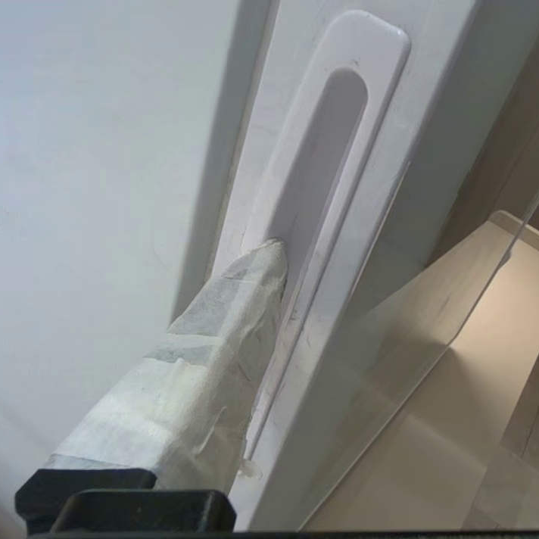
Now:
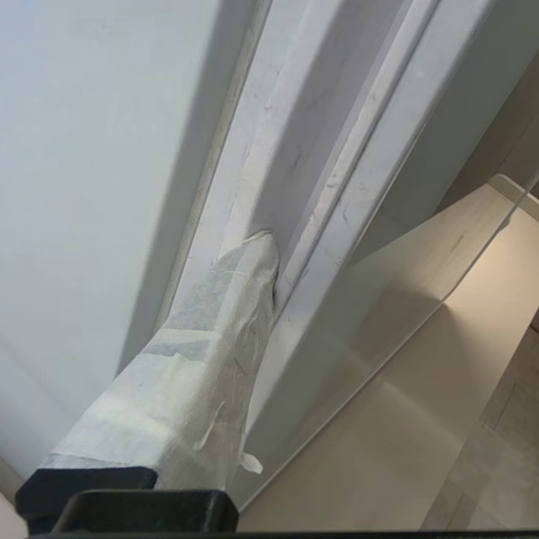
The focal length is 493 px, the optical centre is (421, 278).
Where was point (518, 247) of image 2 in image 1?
[522, 278]
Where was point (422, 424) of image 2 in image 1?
[437, 469]
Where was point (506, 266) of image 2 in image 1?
[510, 300]
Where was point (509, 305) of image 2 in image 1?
[517, 339]
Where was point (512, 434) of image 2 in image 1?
out of view
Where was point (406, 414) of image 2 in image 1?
[421, 461]
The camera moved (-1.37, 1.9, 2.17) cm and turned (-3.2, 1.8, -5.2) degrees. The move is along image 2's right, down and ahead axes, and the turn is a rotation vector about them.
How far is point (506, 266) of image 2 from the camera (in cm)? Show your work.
Same point in image 1: (510, 300)
Lens distortion: small
Without the rotation = (510, 300) rotated by (3.2, -1.8, 5.2) degrees = (493, 280)
Shift in y = 280 - 266 = 14 px
Pixels from centre = 280 - 278 = 2 px
Depth = (focal length · move down - pixels from centre · move ahead) / shift = (493 · 1.9 - 2 · 2.17) / 14 = (936.7 - 4.34) / 14 = 932.36 / 14 = 66.6 cm
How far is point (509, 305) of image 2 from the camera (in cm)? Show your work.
Same point in image 1: (517, 339)
Lens distortion: small
Without the rotation = (517, 339) rotated by (3.2, -1.8, 5.2) degrees = (496, 319)
Shift in y = 319 - 305 = 14 px
Pixels from centre = 319 - 278 = 41 px
Depth = (focal length · move down - pixels from centre · move ahead) / shift = (493 · 1.9 - 41 · 2.17) / 14 = (936.7 - 88.97) / 14 = 847.73 / 14 = 60.6 cm
